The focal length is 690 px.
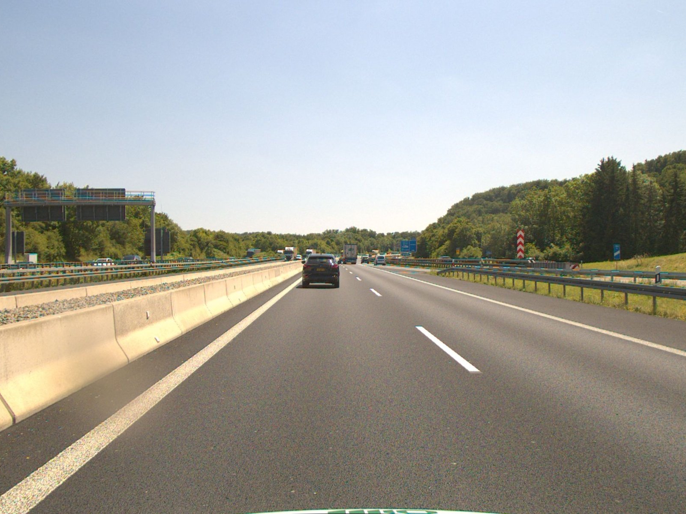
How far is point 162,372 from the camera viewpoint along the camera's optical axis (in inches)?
355

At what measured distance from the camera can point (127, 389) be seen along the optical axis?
7955 mm

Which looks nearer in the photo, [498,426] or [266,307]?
[498,426]

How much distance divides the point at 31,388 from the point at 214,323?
8.67 meters

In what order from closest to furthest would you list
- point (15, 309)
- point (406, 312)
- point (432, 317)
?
point (15, 309) → point (432, 317) → point (406, 312)

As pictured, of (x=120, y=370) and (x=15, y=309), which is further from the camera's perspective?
(x=15, y=309)

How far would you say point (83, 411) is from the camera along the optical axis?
6.70 meters

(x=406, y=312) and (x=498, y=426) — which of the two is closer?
(x=498, y=426)

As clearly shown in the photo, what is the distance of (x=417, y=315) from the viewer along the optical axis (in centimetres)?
1804

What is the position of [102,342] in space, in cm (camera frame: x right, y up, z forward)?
(-314, -106, 904)

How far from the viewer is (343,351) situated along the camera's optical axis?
1105 cm

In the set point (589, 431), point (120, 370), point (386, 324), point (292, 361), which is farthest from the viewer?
point (386, 324)

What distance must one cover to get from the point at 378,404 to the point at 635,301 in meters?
17.7

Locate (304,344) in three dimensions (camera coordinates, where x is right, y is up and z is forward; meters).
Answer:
(-0.66, -1.45, 12.02)

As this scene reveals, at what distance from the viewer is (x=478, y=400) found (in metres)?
7.33

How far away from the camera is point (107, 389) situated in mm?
7780

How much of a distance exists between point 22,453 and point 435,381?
4794 mm

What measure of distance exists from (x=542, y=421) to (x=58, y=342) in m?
5.17

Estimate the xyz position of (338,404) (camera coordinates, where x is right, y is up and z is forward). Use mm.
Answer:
(-45, -1473, 7222)

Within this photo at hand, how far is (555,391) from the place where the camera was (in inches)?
313

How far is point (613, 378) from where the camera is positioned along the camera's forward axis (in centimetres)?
879

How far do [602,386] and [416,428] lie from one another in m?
3.24

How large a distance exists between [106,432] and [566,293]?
997 inches
